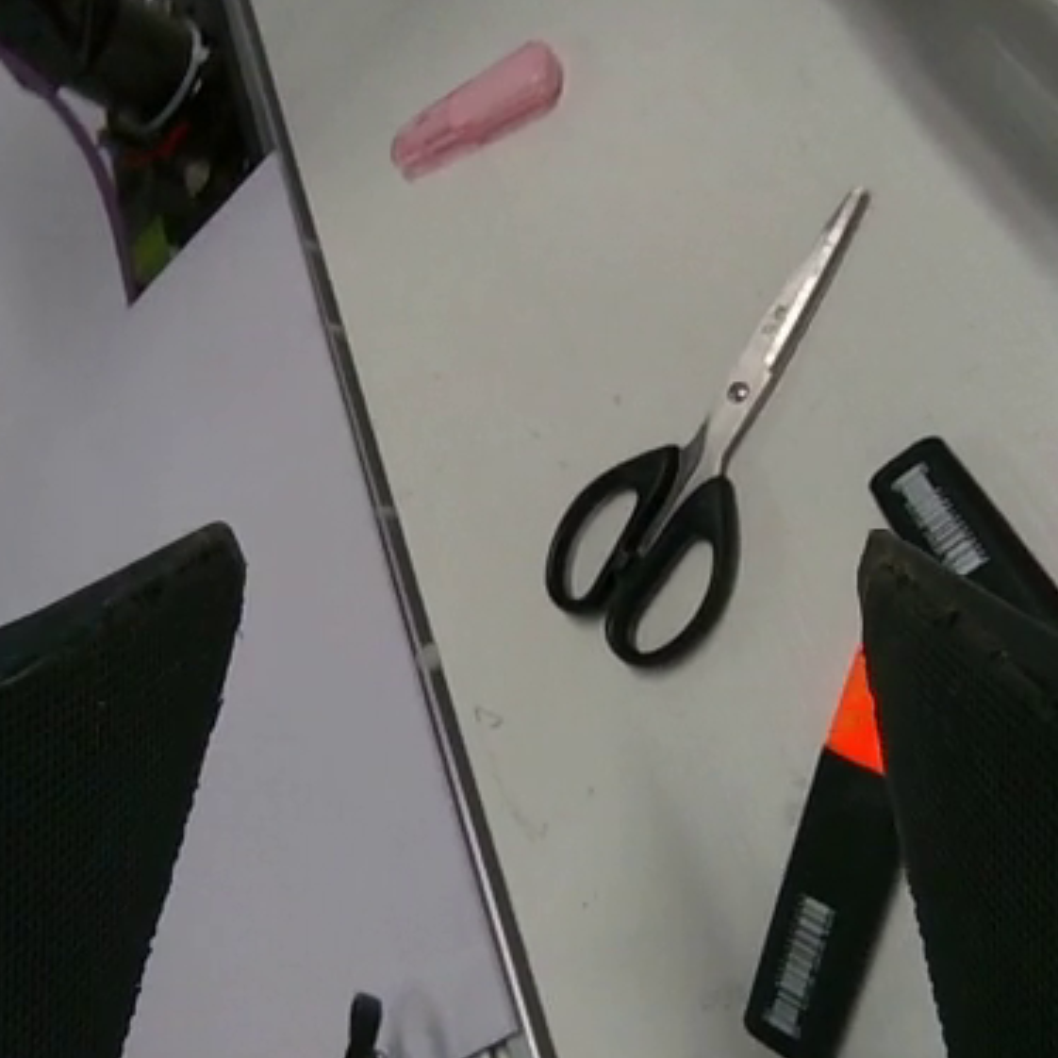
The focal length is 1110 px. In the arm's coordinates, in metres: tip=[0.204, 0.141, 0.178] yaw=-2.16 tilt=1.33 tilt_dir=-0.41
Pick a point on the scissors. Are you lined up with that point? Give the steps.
Scissors: pixel (686, 502)
Where the gripper would land if lowered straight down: (960, 706)
Gap right in the picture ≈ -0.073 m
Gap up in the picture ≈ 0.066 m
Picture right, in the arm's axes = (cos(yaw), sin(yaw)) = (cos(-2.16), sin(-2.16)) = (-0.556, -0.831)
Picture up, in the arm's axes = (-sin(yaw), cos(yaw)) = (0.831, -0.556)
Move = gap right × picture right + gap up × picture up = -0.073 × (-0.556, -0.831) + 0.066 × (0.831, -0.556) = (0.095, 0.024) m
Target = tip + move = (0.204, 0.141) + (0.095, 0.024) = (0.299, 0.165) m
Distance to move = √(0.095² + 0.024²) = 0.098 m
Lined up (within 0.02 m)? 0.098 ≥ 0.02, so no
